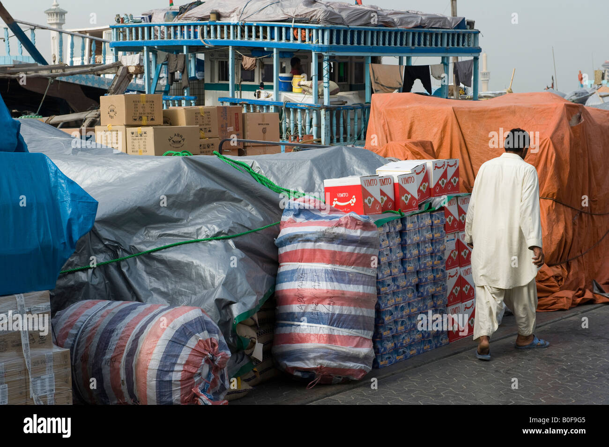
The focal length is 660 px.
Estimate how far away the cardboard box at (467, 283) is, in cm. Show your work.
Endpoints: (466, 266), (468, 301)
Real span ~ 36.1 cm
Span in the image = sqrt((468 - 466)**2 + (301 - 266)**2) = 35 px
Depth = focal length * real span / span in the image = 660 * 36.1 / 35 = 680.7 cm
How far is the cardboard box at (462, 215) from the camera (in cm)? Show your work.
Endpoints: (465, 193), (459, 231)
Real span ~ 38.5 cm
Span in the image = sqrt((465 - 459)**2 + (231 - 193)**2) = 38 px
Depth = focal length * real span / span in the image = 660 * 38.5 / 38 = 668.7 cm
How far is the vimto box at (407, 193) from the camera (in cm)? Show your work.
Endpoints: (404, 173), (407, 212)
Real span ~ 34.9 cm
Span in the image = sqrt((407 - 404)**2 + (212 - 173)**2) = 39 px
Depth = focal length * real span / span in the image = 660 * 34.9 / 39 = 590.6 cm
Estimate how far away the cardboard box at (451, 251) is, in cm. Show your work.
Endpoints: (451, 233), (452, 268)
Real span ~ 34.6 cm
Span in the image = sqrt((452 - 451)**2 + (268 - 233)**2) = 35 px
Depth = focal length * real span / span in the image = 660 * 34.6 / 35 = 652.5 cm
